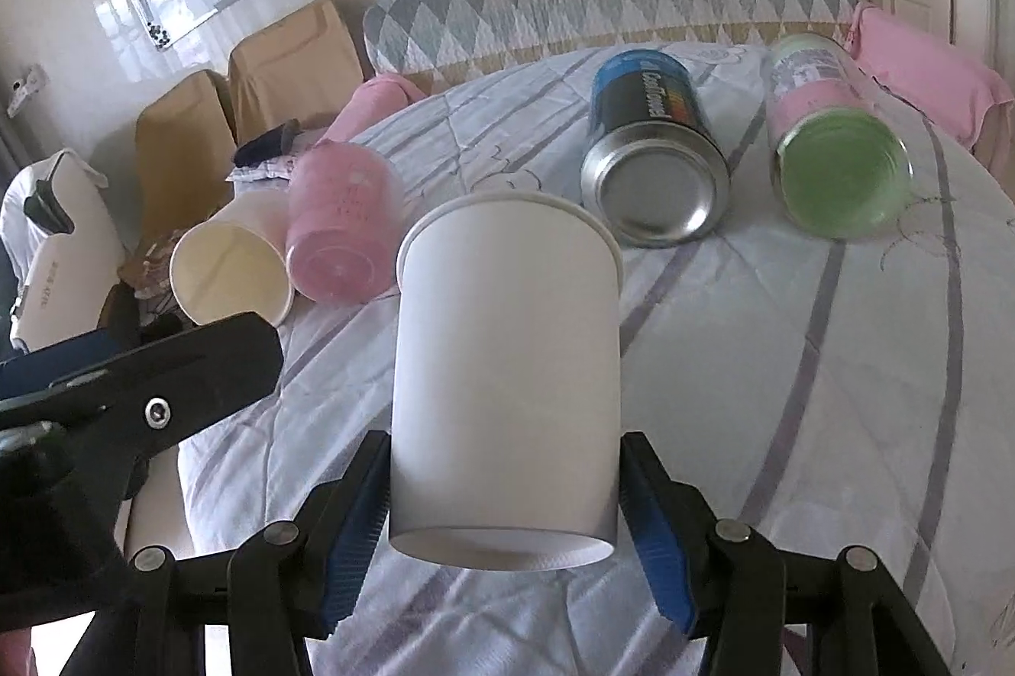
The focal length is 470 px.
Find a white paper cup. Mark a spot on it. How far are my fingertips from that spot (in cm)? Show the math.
Where the fingertips would meet: pixel (507, 454), depth ≈ 12.9 cm
White paper cup: pixel (509, 367), depth ≈ 9.7 cm
Forward = object depth - fingertip depth = 9.7 - 12.9 = -3.2 cm
Right of the fingertips ≈ 0.0 cm
Down from the fingertips ≈ -2.8 cm
Distance = sqrt(forward^2 + right^2 + down^2) = sqrt((-3.2)^2 + 0.0^2 + (-2.8)^2) = 4.3 cm
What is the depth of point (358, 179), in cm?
21.3
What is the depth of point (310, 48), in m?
1.204
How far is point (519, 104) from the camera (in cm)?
35.1
